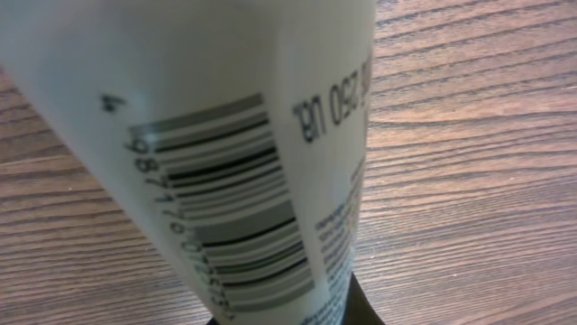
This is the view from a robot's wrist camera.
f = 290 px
The surface at [372, 84] and the surface at [117, 288]: distance?

about 16.1 centimeters

Which has the larger depth value, the surface at [15, 271] or the surface at [472, 282]?

the surface at [472, 282]

Distance of the surface at [84, 226] from the lens?

about 13.2 centimeters

Work out how far the surface at [117, 288] is from the camera's viewpoint.

about 15.1 centimeters

distance camera the surface at [514, 241]

about 18.4 centimeters

